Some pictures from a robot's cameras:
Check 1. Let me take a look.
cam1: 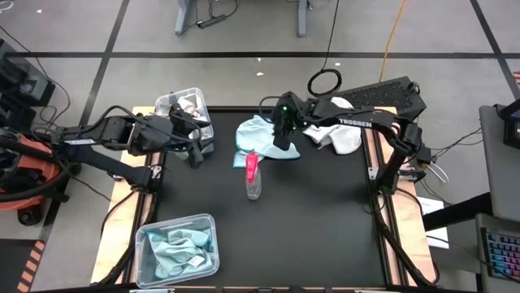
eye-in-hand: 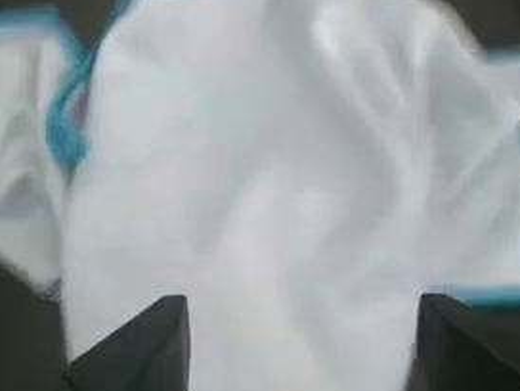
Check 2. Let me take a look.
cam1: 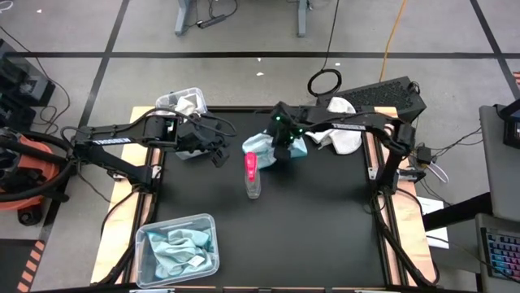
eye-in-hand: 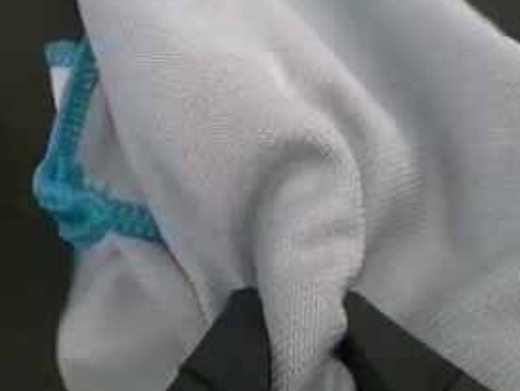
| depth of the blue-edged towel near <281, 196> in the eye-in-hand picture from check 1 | 0.216 meters. |
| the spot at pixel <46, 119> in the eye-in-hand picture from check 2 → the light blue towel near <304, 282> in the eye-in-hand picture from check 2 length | 0.168 meters. |
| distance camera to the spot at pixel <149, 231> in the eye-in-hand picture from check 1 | 0.208 meters. |
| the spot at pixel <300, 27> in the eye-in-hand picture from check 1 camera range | 0.249 meters. |
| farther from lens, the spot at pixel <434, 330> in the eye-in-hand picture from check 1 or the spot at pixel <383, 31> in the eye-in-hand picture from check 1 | The spot at pixel <383, 31> in the eye-in-hand picture from check 1. |
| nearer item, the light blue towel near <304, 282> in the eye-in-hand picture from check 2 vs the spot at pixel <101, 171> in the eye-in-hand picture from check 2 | The light blue towel near <304, 282> in the eye-in-hand picture from check 2. |
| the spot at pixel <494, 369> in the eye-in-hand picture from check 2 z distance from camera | 0.096 meters. |
